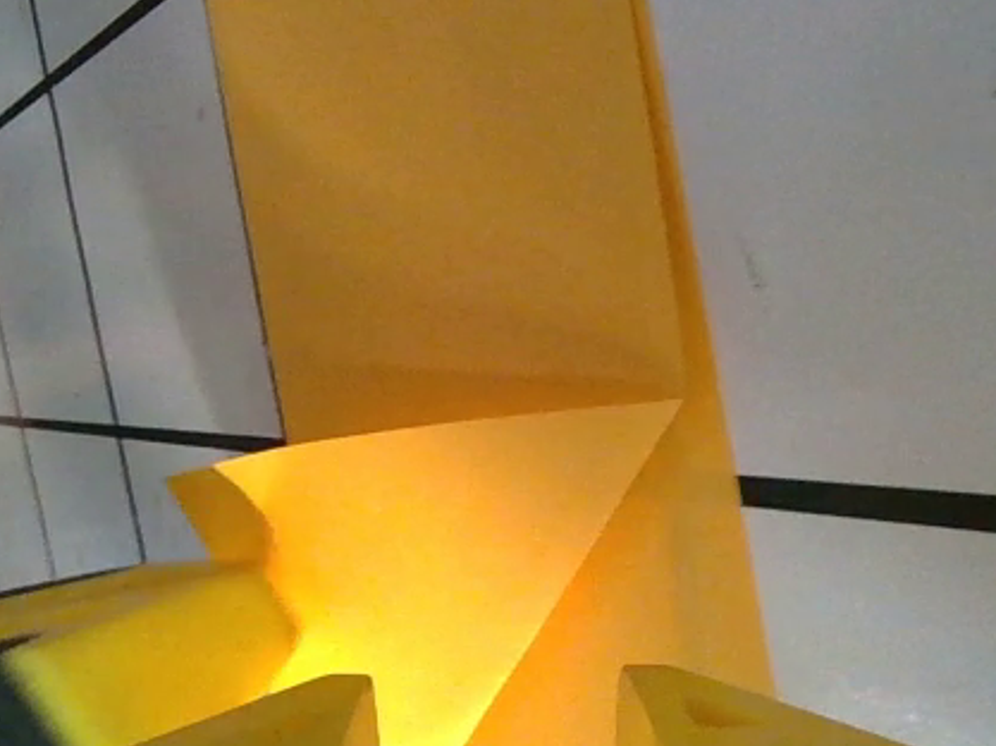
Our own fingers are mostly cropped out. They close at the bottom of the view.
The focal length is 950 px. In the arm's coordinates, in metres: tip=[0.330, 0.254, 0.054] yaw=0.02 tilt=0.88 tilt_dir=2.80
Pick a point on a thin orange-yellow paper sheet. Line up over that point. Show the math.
Thin orange-yellow paper sheet: pixel (498, 503)
Where the gripper would land: (735, 598)
Offset right in the image ≈ -0.038 m
Offset up in the image ≈ 0.006 m
Image right, in the arm's axes = (cos(yaw), sin(yaw)) = (cos(0.02), sin(0.02)) = (1.000, 0.020)
Image up, in the arm's axes = (-sin(yaw), cos(yaw)) = (-0.020, 1.000)
Move = offset right × image right + offset up × image up = -0.038 × (1.000, 0.020) + 0.006 × (-0.020, 1.000) = (-0.038, 0.005) m
Target = tip + move = (0.330, 0.254) + (-0.038, 0.005) = (0.292, 0.259) m
Length of the move = √((-0.038)² + 0.005²) = 0.038 m
Lined up already (within 0.02 m)? 0.038 ≥ 0.02, so no
